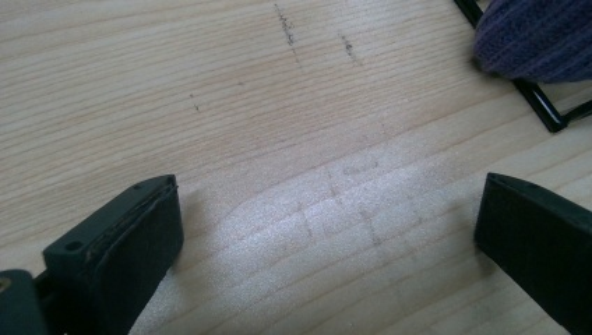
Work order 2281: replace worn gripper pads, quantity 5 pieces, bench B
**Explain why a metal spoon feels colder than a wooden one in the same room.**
Metal conducts heat away from your hand faster than wood does.

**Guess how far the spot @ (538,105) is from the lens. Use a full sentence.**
The estimated depth of the spot @ (538,105) from the camera is 109 mm.

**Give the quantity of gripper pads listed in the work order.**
5 pieces

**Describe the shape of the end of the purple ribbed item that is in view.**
Rounded

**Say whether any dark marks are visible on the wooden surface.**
Yes, there are

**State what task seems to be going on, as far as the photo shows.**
Unclear; perhaps approaching a knitted item

